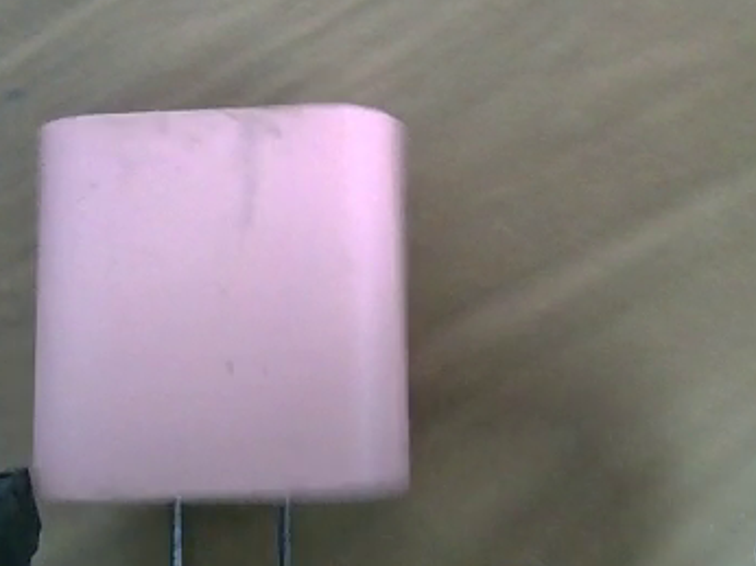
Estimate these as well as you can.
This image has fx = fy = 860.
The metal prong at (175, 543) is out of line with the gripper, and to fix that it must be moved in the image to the right.
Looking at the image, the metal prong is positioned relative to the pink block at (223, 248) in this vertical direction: down.
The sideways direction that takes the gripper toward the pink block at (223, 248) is left.
